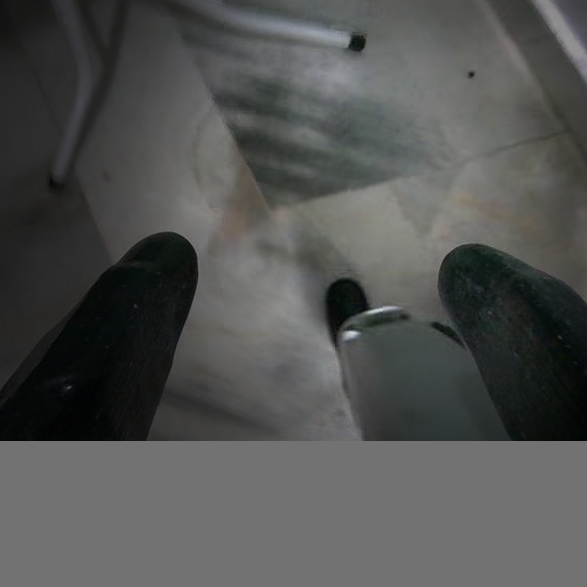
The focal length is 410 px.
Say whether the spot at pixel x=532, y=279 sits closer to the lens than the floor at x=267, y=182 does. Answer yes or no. yes
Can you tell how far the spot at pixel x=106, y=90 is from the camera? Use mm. 723
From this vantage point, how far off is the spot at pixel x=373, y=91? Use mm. 668
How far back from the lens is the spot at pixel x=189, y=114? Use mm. 696
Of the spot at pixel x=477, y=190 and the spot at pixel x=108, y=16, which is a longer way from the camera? spot at pixel x=108, y=16
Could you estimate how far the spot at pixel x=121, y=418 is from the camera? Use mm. 62
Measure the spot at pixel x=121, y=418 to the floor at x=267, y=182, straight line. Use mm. 613
